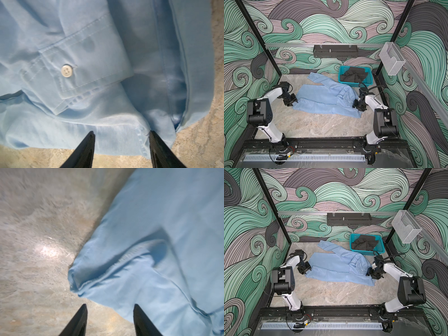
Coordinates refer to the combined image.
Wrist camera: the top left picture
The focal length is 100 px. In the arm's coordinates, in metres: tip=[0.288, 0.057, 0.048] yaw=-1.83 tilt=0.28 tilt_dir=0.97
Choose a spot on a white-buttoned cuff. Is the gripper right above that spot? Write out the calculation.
White-buttoned cuff: at (84, 64)
Spot straight below the gripper: (124, 121)
Error right in the picture ≈ -0.038 m
Error up in the picture ≈ 0.063 m
Picture right, in the arm's axes = (cos(yaw), sin(yaw)) = (cos(-1.83), sin(-1.83)) = (-0.256, -0.967)
Picture up, in the arm's axes = (-sin(yaw), cos(yaw)) = (0.967, -0.256)
Move = error right * picture right + error up * picture up = -0.038 * (-0.256, -0.967) + 0.063 * (0.967, -0.256) = (0.071, 0.021) m
Target = tip + move = (0.288, 0.057) + (0.071, 0.021) = (0.359, 0.078) m
Distance to move = sqrt(0.071^2 + 0.021^2) = 0.074 m
Lined up (within 0.02 m)? 0.074 >= 0.02, so no
